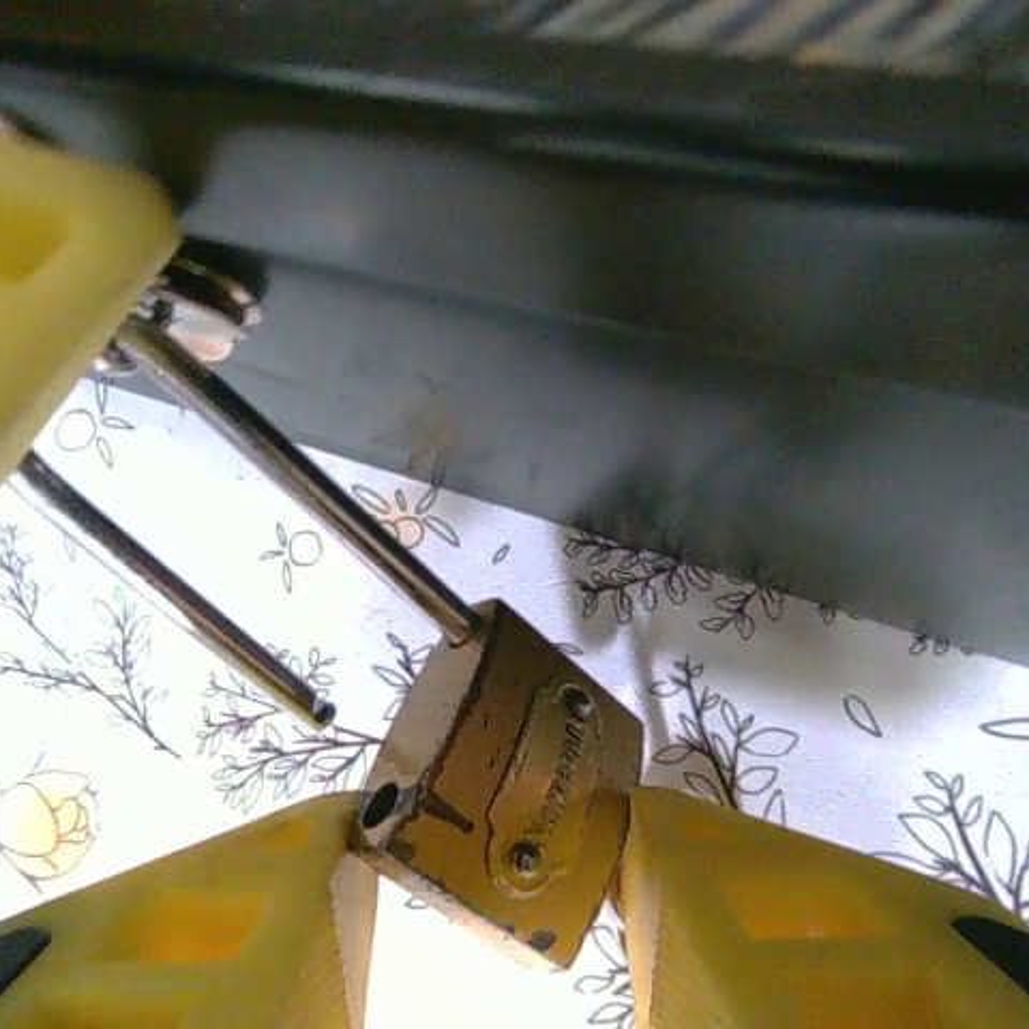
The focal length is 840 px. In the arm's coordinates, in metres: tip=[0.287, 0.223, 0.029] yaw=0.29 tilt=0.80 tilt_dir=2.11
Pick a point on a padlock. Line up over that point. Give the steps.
Padlock: pixel (502, 783)
Going straight down, the gripper lands at: (497, 832)
Offset right in the image ≈ 0.004 m
Offset up in the image ≈ 0.004 m
Image right, in the arm's axes = (cos(yaw), sin(yaw)) = (cos(0.29), sin(0.29)) = (0.958, 0.286)
Image up, in the arm's axes = (-sin(yaw), cos(yaw)) = (-0.286, 0.958)
Move = offset right × image right + offset up × image up = 0.004 × (0.958, 0.286) + 0.004 × (-0.286, 0.958) = (0.003, 0.005) m
New position = tip + move = (0.287, 0.223) + (0.003, 0.005) = (0.290, 0.228) m
Length of the move = √(0.003² + 0.005²) = 0.006 m
Lined up before the move (within 0.02 m)? 0.006 < 0.02, so yes
